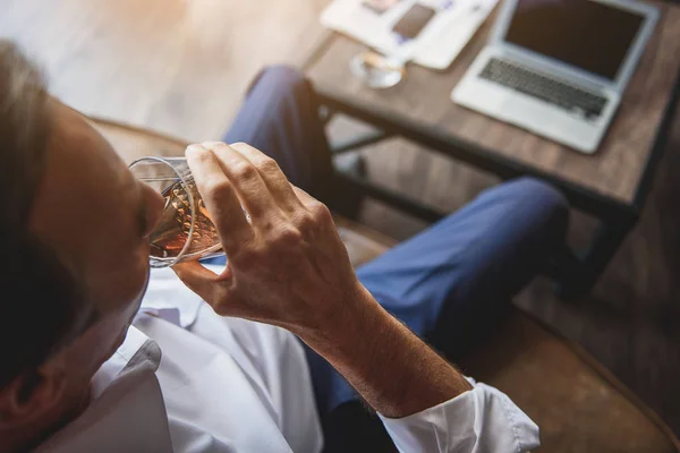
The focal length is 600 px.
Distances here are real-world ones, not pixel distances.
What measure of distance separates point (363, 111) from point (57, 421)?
0.95 metres

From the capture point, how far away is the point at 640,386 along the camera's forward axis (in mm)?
1605

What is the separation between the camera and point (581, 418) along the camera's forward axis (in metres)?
1.08

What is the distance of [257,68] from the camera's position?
2.28 m

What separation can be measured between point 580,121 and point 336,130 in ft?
3.10

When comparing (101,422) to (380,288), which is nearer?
(101,422)

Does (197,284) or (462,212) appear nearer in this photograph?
(197,284)

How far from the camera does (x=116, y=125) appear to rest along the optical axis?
53.9 inches

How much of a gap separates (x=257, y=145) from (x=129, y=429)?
60 centimetres

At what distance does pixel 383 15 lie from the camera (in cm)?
155

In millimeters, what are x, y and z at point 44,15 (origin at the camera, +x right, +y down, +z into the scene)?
(-1208, -865, 2455)

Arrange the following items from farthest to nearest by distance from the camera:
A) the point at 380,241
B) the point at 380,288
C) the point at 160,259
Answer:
the point at 380,241 → the point at 380,288 → the point at 160,259

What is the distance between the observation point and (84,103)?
86.0 inches

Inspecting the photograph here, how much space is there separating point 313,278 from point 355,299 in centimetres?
9

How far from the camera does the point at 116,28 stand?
242 centimetres

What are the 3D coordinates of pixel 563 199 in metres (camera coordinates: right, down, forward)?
(0.45, -0.05, 1.20)

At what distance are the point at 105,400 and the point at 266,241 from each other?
0.96 feet

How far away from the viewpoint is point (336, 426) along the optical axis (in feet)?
3.30

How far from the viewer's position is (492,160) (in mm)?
1331

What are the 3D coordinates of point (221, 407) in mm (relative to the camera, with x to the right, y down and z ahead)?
(-165, 251, 834)

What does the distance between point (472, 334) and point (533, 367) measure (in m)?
0.13

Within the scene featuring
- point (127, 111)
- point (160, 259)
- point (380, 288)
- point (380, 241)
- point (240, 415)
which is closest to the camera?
point (160, 259)
